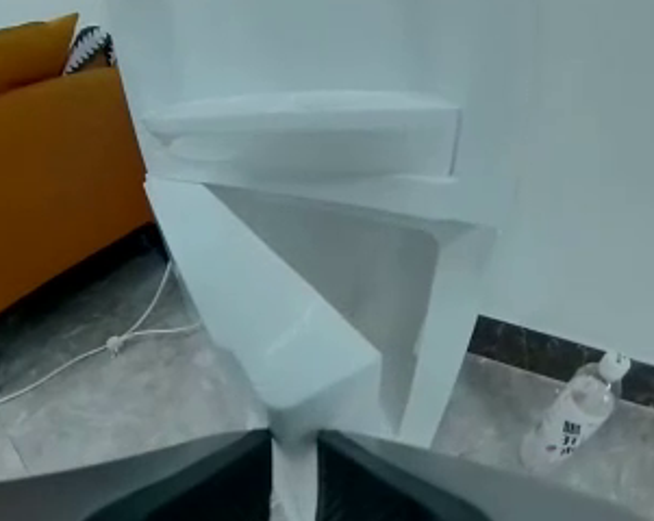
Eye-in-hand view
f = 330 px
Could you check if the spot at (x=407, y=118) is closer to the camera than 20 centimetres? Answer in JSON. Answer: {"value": true}
